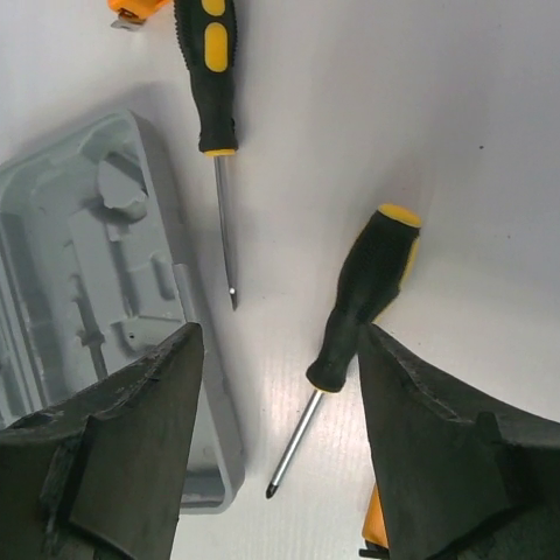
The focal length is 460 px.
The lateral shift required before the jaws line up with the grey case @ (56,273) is 13 centimeters left.
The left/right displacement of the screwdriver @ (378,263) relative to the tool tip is 4 centimeters right.
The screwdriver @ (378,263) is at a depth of 18 centimeters.
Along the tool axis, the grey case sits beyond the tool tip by 9 centimeters.
